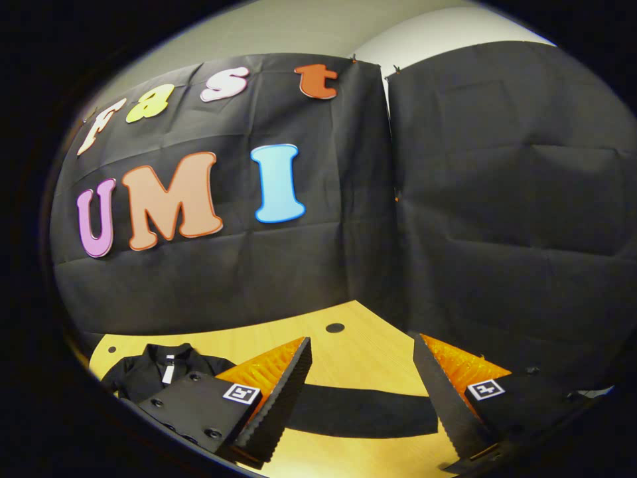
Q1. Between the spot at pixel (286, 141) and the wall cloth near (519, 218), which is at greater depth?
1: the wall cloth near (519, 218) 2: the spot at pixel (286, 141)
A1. 2

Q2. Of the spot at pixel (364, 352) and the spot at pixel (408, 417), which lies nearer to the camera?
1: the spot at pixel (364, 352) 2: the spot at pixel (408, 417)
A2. 2

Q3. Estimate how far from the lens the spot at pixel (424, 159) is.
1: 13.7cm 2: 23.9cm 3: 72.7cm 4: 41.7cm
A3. 3

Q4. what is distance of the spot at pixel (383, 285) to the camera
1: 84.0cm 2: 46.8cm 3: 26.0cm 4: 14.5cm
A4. 1

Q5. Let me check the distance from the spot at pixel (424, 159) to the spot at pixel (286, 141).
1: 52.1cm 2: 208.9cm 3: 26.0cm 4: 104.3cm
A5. 1

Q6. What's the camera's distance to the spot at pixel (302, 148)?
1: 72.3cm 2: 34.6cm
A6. 1

